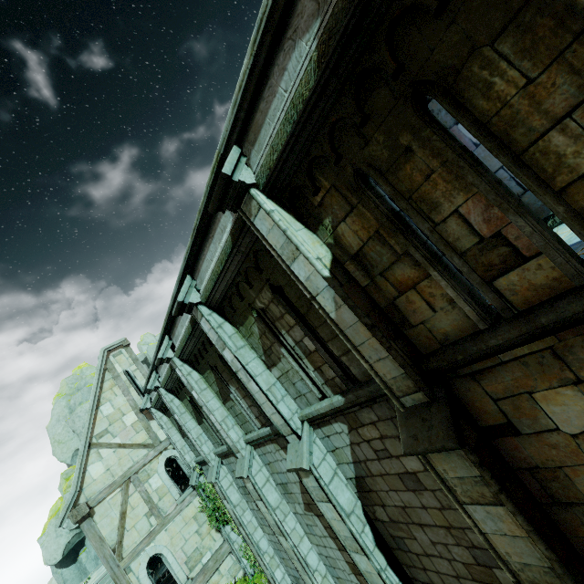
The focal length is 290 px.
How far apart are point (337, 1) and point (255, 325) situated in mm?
5190

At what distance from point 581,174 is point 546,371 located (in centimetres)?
200

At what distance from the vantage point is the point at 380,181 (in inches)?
138

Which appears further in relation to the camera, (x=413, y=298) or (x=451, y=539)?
(x=451, y=539)

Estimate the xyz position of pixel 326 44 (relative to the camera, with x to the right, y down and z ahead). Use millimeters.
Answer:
(352, -2549, 3004)

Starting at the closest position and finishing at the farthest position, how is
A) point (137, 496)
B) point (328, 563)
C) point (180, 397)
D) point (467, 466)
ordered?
point (467, 466), point (328, 563), point (180, 397), point (137, 496)

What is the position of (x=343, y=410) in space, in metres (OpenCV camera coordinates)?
(0.98, 2.24, 5.54)

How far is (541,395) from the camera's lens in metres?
3.26

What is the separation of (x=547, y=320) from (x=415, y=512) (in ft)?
14.3

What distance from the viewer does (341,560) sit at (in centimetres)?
768

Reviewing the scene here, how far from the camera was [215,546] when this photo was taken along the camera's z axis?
46.0ft

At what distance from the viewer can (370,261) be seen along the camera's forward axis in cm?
407

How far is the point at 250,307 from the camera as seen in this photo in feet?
20.7

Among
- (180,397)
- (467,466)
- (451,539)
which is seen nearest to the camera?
(467,466)

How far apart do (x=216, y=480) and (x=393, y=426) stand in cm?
961

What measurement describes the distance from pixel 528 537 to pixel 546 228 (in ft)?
11.4

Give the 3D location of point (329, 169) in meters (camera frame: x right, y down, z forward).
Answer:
(0.51, -1.64, 3.89)

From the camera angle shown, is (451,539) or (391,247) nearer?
(391,247)

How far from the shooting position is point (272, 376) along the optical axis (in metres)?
6.84

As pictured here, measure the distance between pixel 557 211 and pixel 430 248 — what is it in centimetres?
123

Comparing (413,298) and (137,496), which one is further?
(137,496)

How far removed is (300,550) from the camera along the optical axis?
8.45 metres

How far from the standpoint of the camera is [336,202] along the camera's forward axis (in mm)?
4031
